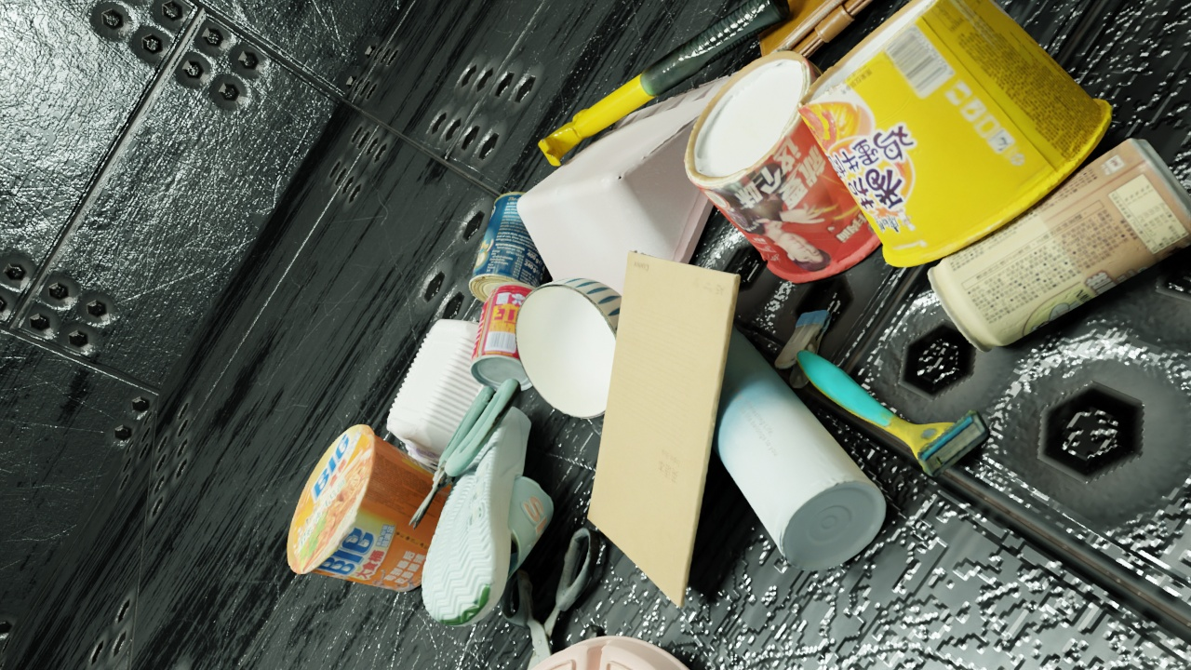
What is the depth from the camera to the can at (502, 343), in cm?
85.2
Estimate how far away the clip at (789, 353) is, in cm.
57.4
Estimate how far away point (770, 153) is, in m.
0.54
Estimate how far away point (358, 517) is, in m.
0.78
